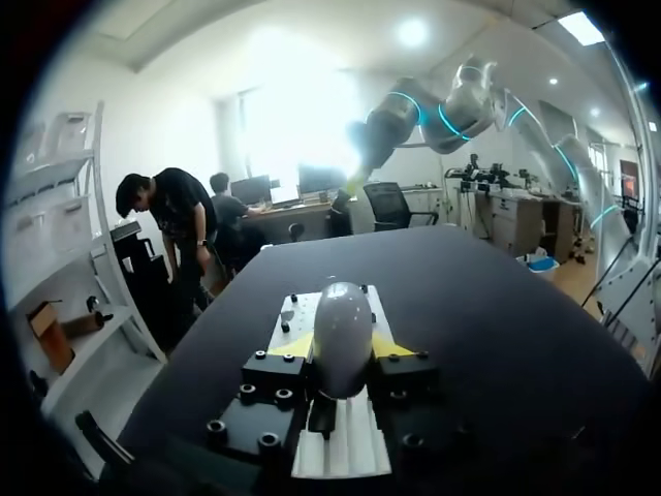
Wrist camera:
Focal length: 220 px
- In terms of depth, which comes first from the camera: the rounded case at 343,333 or pixel 360,229? Answer in a sentence.
- Out of the rounded case at 343,333 and pixel 360,229, closest to the camera is the rounded case at 343,333.
- In terms of depth, which comes first from the camera: pixel 503,316 or pixel 352,219? Answer in a sentence.
- Out of pixel 503,316 and pixel 352,219, closest to the camera is pixel 503,316.
- In terms of depth, which comes first from the camera: pixel 423,218 or pixel 473,317? Answer in a sentence.
- Out of pixel 423,218 and pixel 473,317, closest to the camera is pixel 473,317.
- In terms of depth, which comes first from the camera: pixel 270,190 or pixel 475,175? Answer in a sentence.
- Out of pixel 270,190 and pixel 475,175, closest to the camera is pixel 475,175.
- Estimate the distance that separates pixel 352,219 and the rounded case at 343,333. Report lengths in feet. Answer in a sentence.
- The vector from pixel 352,219 to the rounded case at 343,333 has a length of 8.0 feet.
